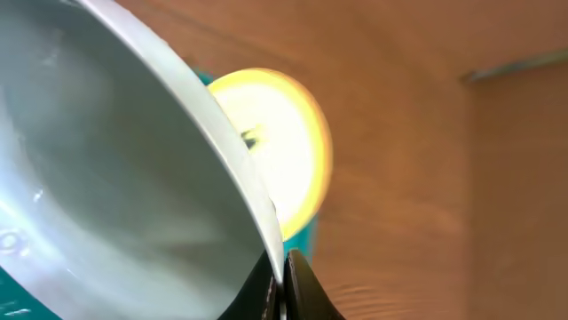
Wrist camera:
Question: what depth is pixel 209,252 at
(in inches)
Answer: 5 in

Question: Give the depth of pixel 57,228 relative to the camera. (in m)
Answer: 0.14 m

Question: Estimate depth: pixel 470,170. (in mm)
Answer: 739 mm

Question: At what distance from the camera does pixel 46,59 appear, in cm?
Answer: 10 cm

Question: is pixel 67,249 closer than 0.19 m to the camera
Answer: yes

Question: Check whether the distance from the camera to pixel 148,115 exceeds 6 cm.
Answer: yes

